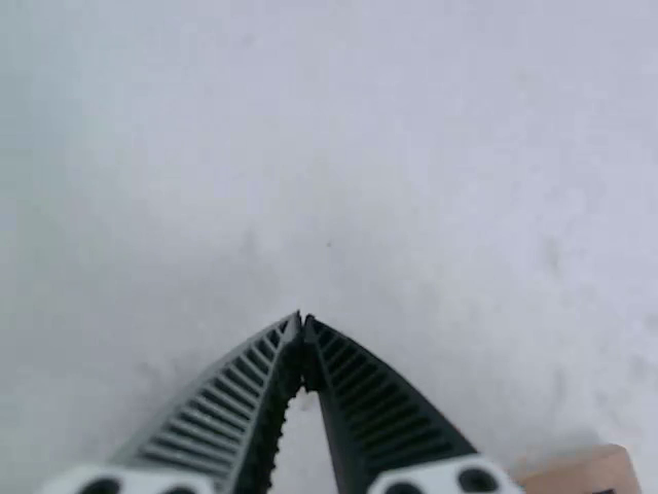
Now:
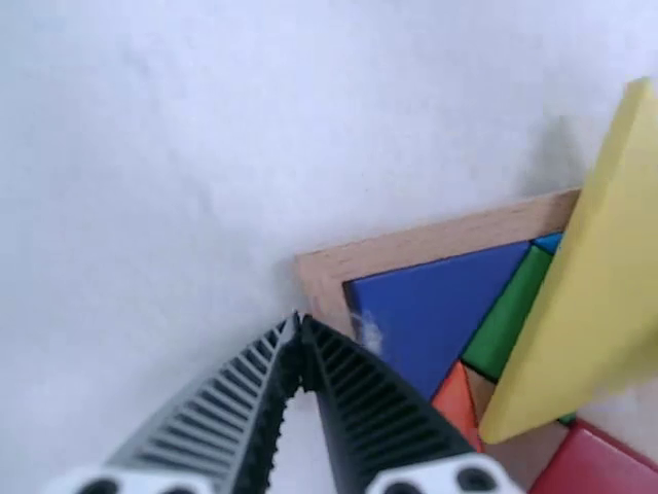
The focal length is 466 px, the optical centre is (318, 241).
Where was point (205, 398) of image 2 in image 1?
on the gripper
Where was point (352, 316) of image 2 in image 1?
out of view
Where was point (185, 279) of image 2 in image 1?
out of view
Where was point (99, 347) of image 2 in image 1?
out of view
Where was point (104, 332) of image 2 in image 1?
out of view
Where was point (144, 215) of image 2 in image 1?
out of view
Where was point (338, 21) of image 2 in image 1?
hidden
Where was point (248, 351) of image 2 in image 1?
on the gripper
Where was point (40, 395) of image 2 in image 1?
out of view
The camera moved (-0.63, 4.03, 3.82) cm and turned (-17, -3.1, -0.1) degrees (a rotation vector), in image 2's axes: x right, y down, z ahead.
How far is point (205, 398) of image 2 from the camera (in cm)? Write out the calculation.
In image 1: it moves with the camera, so can't triangulate
Depth by eye ≈ 9.7 cm
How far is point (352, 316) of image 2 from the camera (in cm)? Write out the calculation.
In image 1: out of view, so can't triangulate
Depth by eye ≈ 11.6 cm
